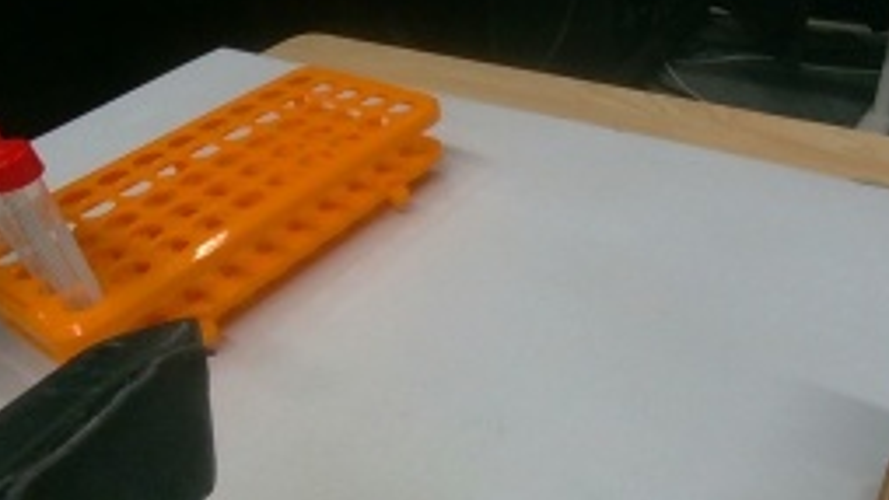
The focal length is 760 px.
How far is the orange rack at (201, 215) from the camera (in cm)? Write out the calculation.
True span ≈ 24.0 cm
Edges: (11, 328), (439, 114)
Span in the image = √((439 − 11)² + (328 − 114)²) = 479 px
Distance from the camera = focal length × true span ÷ span in the image = 760 × 24.0 ÷ 479 = 38.1 cm
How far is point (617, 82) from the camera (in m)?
1.814
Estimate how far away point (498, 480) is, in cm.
28.8
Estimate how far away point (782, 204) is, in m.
0.406
